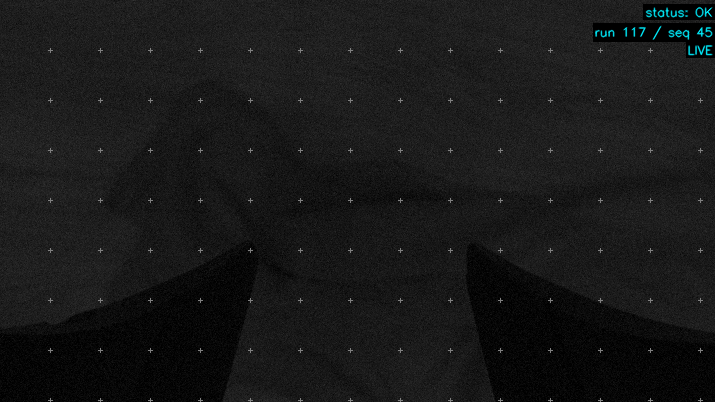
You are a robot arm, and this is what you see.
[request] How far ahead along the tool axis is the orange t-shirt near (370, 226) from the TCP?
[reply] The approach-axis offset between the TCP and the orange t-shirt near (370, 226) is 8.3cm.
